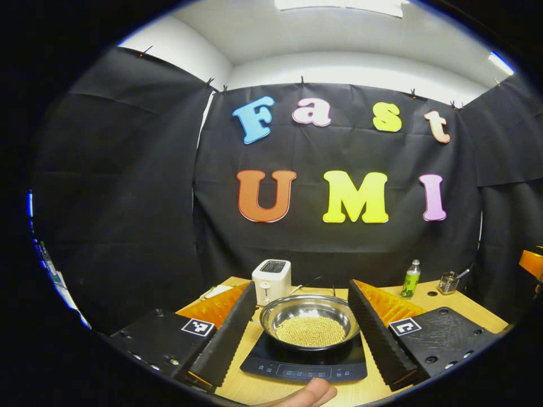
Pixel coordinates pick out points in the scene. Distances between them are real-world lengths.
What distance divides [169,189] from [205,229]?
332 mm

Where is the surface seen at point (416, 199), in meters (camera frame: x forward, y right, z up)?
(0.736, 0.760, 0.027)

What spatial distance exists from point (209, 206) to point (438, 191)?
51.50 inches

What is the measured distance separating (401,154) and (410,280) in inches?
30.57

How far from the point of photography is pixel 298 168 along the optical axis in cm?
92.6

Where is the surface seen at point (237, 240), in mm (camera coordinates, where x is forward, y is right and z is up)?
(947, -189, -223)

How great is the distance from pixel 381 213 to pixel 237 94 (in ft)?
4.17

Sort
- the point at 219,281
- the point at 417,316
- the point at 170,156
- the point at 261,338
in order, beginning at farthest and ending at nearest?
1. the point at 219,281
2. the point at 170,156
3. the point at 261,338
4. the point at 417,316

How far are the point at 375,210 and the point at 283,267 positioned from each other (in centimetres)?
56.7

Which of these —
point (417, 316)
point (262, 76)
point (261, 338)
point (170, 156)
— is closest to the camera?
point (417, 316)

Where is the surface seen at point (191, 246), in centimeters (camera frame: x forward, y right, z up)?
(91.9, -45.7, -26.2)

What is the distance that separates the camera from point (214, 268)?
38.08 inches

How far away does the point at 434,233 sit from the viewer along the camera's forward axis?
0.67 meters

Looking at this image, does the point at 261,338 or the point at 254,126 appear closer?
the point at 261,338

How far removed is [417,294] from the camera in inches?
19.51

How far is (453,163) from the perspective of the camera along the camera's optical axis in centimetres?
62.9

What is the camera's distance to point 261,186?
37.56 inches

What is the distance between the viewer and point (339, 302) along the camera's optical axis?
1.353 feet

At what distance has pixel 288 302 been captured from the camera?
0.45 meters

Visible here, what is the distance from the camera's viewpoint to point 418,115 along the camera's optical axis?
754 mm

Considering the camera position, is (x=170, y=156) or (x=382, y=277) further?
(x=170, y=156)

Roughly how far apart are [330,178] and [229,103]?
0.90 m
